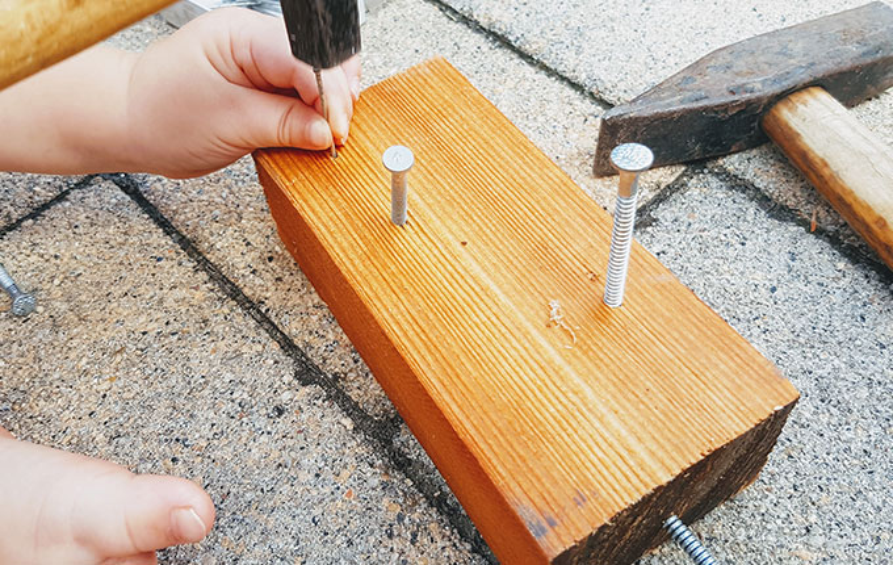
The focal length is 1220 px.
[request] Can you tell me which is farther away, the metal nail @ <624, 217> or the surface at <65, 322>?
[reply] the surface at <65, 322>
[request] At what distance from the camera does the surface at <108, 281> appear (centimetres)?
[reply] about 50.9 cm
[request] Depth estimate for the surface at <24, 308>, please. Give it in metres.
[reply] about 0.496 m
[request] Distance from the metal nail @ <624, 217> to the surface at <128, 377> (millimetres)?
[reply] about 210 mm
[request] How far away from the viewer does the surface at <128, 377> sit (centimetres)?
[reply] about 47.7 cm
